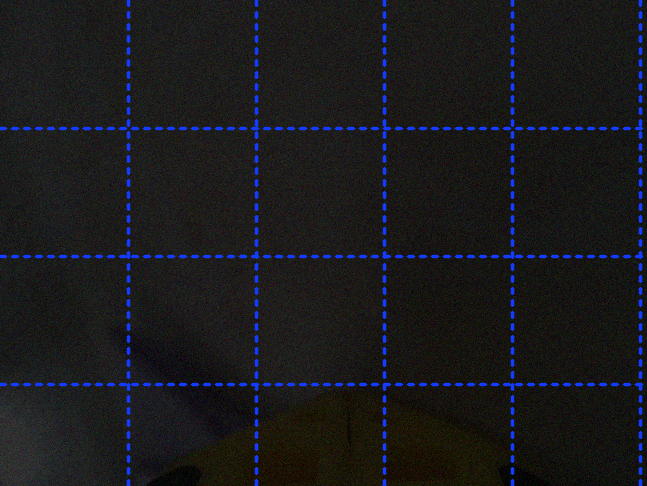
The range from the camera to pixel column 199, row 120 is 118 mm.
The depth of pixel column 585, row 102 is 55 mm.
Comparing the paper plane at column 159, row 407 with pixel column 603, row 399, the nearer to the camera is pixel column 603, row 399.
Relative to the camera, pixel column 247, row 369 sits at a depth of 124 mm.
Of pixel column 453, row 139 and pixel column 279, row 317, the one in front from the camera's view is pixel column 453, row 139.
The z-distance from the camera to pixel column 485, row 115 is 65 mm.
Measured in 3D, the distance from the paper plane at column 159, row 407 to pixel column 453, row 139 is 136 mm.
